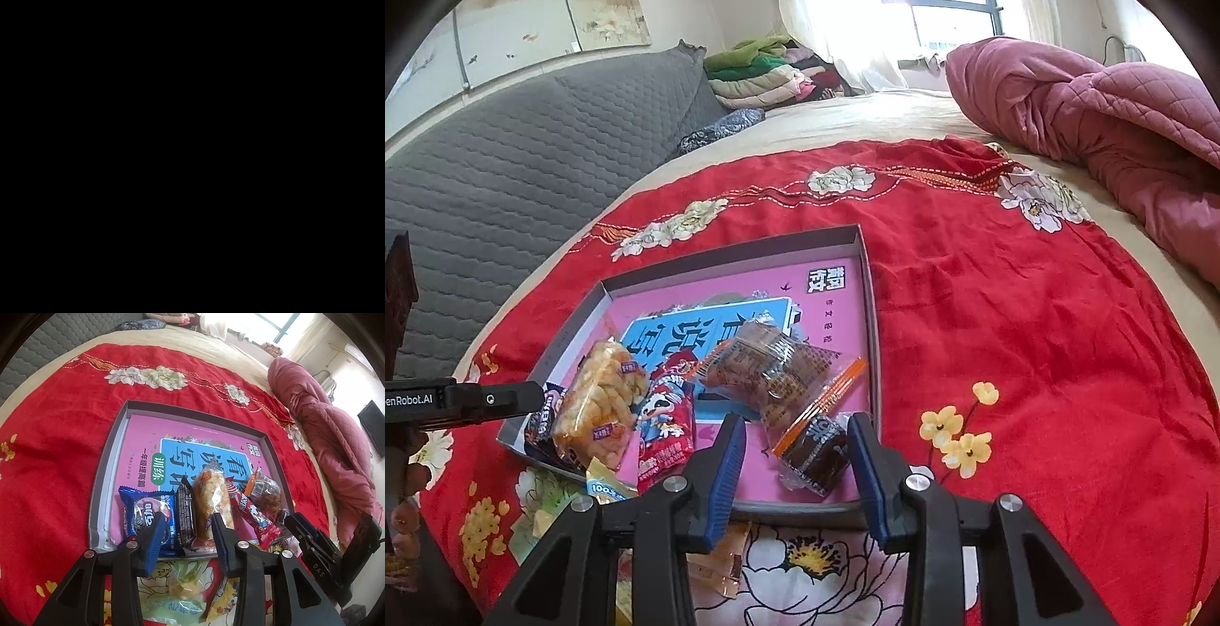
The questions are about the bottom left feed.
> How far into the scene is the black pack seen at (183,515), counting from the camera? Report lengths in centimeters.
15.0
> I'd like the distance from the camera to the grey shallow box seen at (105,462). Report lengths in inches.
6.3
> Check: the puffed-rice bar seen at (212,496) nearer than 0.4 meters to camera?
yes
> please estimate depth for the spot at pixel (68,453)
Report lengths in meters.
0.154
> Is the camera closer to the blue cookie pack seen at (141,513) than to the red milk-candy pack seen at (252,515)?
yes
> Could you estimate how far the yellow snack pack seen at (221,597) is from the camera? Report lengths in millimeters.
131
